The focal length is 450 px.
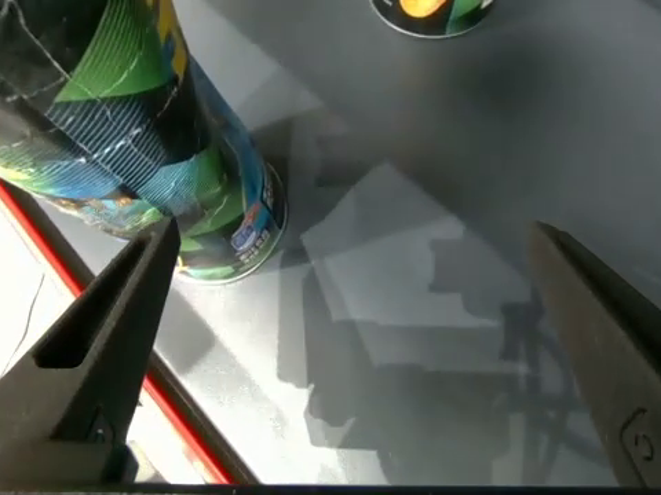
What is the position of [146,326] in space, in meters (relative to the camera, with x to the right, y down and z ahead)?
(-0.041, 0.018, 0.098)

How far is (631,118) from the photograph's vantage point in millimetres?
223

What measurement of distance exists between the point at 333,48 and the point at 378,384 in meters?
0.181

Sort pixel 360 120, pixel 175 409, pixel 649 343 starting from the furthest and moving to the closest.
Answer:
pixel 360 120 > pixel 175 409 > pixel 649 343

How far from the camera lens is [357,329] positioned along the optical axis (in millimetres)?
207

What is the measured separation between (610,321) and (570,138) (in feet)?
0.548

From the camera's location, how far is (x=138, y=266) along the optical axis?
0.318 ft

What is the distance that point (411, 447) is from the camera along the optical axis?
0.191 m

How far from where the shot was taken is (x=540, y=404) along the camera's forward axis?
7.56 inches

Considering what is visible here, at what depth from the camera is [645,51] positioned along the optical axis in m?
0.232

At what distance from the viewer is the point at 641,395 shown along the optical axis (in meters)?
0.078

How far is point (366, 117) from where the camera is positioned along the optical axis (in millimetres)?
237

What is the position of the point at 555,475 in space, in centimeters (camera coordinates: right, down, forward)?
(9.3, 9.4, 18.4)

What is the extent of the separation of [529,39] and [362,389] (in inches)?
8.00

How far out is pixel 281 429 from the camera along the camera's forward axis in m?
0.196

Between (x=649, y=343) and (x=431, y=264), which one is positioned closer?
(x=649, y=343)

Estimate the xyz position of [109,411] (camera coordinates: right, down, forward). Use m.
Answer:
(-0.040, 0.030, 0.079)

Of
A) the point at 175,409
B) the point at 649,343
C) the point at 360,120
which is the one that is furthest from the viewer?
the point at 360,120

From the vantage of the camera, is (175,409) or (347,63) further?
(347,63)

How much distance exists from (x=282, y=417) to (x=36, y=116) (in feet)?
0.517

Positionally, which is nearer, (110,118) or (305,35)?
(110,118)

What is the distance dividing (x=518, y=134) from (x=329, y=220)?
0.105 meters

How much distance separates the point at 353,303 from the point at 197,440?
9.2cm
